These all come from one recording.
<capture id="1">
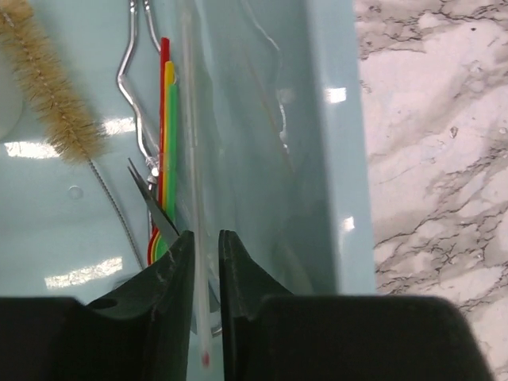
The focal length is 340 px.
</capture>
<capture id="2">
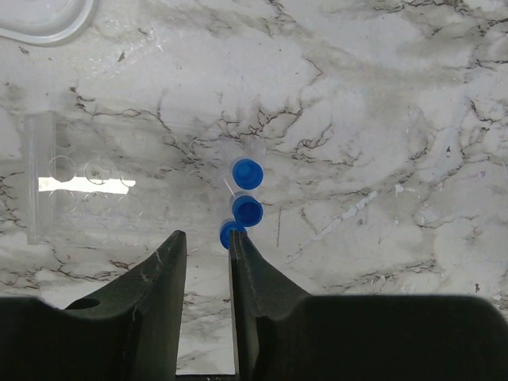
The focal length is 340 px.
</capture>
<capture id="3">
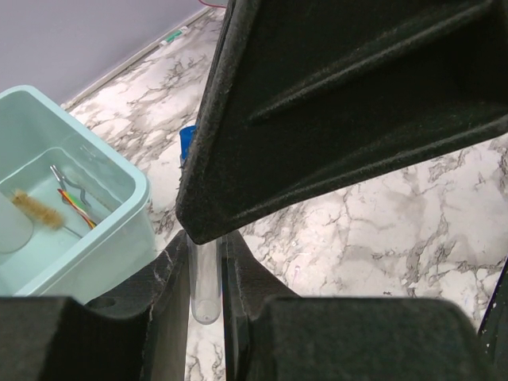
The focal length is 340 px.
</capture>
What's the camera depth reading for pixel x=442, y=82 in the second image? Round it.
0.25 m
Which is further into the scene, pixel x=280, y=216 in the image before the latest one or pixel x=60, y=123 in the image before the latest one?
Pixel x=280, y=216 in the image before the latest one
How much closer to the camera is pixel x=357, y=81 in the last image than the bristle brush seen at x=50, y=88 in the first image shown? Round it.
0.10 m
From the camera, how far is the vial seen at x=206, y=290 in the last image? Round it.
0.12 m
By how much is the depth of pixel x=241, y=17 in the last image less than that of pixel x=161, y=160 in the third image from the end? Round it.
0.13 m
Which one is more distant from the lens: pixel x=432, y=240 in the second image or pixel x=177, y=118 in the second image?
Pixel x=432, y=240 in the second image
